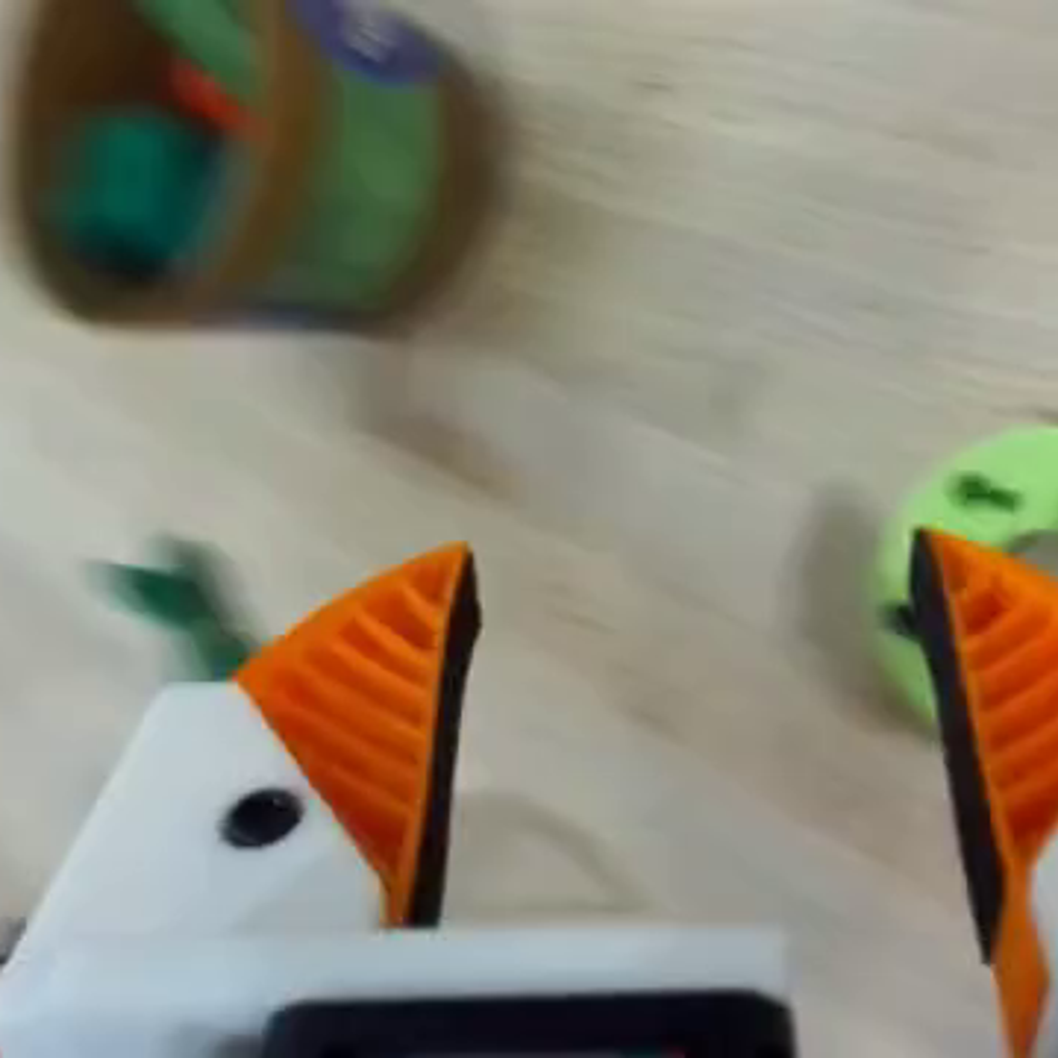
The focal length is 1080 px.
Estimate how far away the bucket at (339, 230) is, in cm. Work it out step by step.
Actual size ≈ 15.7 cm
Edges: (10, 164), (489, 164)
Size in the image = 489 - 10 = 479 px
Depth = focal length * actual size / size in the image = 1080 * 15.7 / 479 = 35.4 cm
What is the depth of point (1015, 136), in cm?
29.2
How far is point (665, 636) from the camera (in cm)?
34.9
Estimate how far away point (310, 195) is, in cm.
32.0
